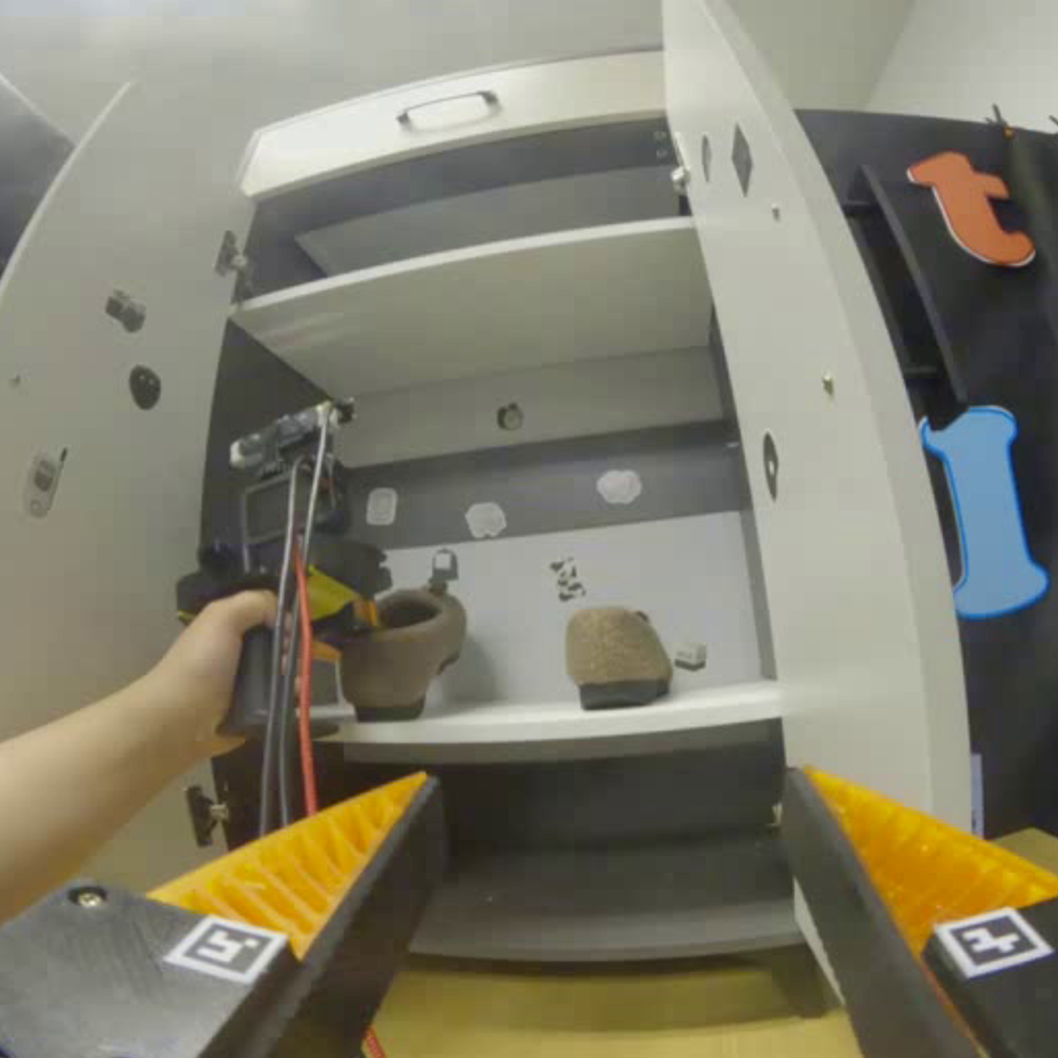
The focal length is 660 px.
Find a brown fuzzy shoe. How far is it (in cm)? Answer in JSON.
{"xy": [612, 645], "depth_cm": 48.5}
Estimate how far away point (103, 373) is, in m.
0.38
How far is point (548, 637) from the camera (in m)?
0.73
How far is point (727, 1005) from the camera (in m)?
0.43
